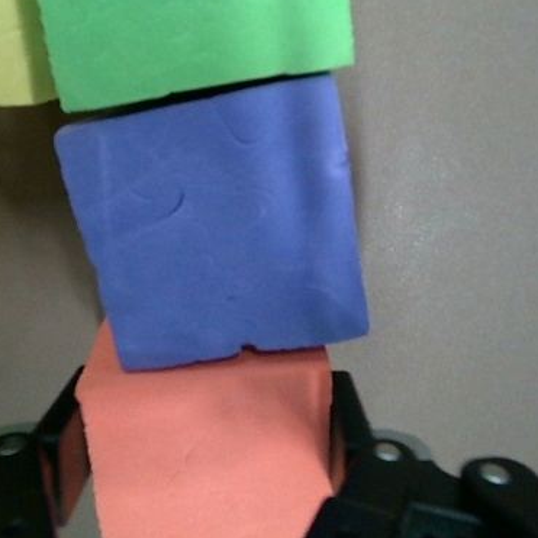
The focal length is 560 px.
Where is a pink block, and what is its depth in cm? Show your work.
Position in the image: (210, 451)
Edge pixels: (87, 432), (328, 432)
Size in the image = 328 - 87 = 241 px
True size: about 5.9 cm
Depth = focal length * true size / size in the image = 560 * 5.9 / 241 = 13.7 cm
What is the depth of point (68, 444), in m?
0.132
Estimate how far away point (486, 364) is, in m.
0.189
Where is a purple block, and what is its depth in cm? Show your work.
Position in the image: (213, 208)
Edge pixels: (88, 251), (352, 203)
Size in the image = sqrt((352 - 88)^2 + (251 - 203)^2) = 268 px
True size: about 5.9 cm
Depth = focal length * true size / size in the image = 560 * 5.9 / 268 = 12.3 cm
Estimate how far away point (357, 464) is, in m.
0.111
